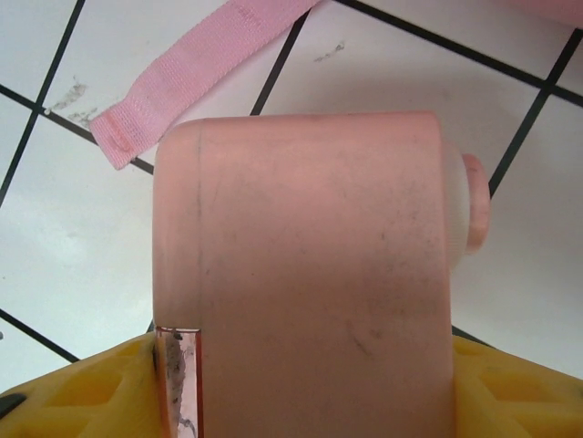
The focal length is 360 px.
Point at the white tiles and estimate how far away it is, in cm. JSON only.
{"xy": [55, 236], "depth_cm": 17.3}
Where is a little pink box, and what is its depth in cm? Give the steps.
Pixel: (310, 245)
Edges: (153, 275), (449, 275)
Size in the image = 449 - 153 = 296 px
Actual size ≈ 5.8 cm
Depth = focal length * actual size / size in the image = 360 * 5.8 / 296 = 7.1 cm
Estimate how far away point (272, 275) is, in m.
0.070
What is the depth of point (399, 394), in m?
0.068
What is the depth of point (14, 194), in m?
0.176
